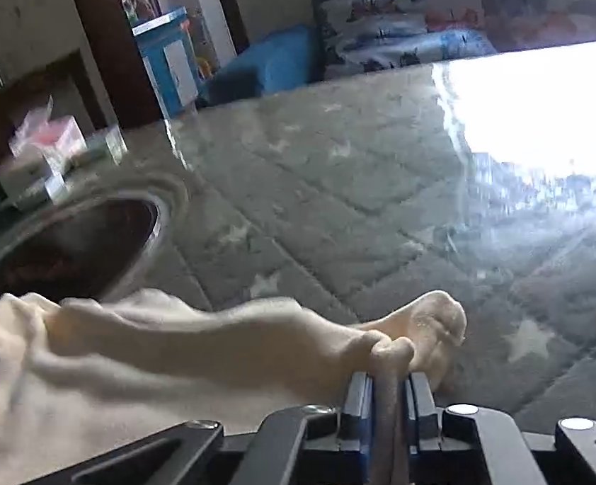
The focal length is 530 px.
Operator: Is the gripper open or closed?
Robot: The gripper is closed, pinching some fabric.
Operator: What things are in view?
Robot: Cream cloth, gripper, table with a star-patterned cover, dark round area, tissue pack, blue furniture, patterned fabric
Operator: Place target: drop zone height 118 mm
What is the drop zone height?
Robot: 118 mm
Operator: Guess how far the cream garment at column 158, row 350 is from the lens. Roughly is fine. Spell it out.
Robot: eight inches
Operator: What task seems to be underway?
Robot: Handling or folding cloth
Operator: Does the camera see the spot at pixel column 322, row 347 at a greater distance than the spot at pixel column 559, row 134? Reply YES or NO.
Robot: NO
